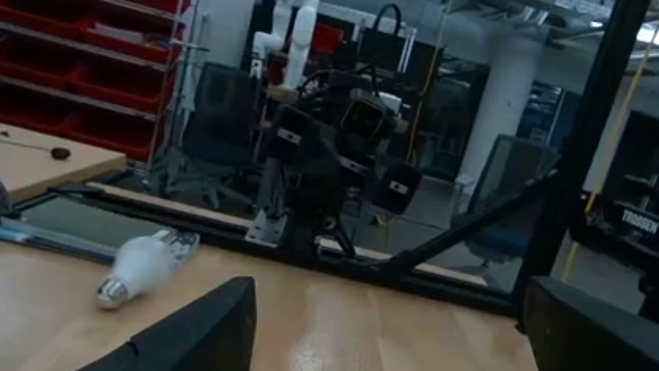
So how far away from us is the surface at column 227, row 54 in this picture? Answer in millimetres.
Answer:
3987 mm
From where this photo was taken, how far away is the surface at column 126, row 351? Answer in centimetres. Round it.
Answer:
7 cm
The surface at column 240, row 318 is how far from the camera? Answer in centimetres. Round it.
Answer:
9 cm
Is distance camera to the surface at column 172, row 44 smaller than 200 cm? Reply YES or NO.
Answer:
NO
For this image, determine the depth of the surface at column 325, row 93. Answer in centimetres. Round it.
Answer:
70 cm
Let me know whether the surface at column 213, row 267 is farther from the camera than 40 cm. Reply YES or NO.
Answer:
YES
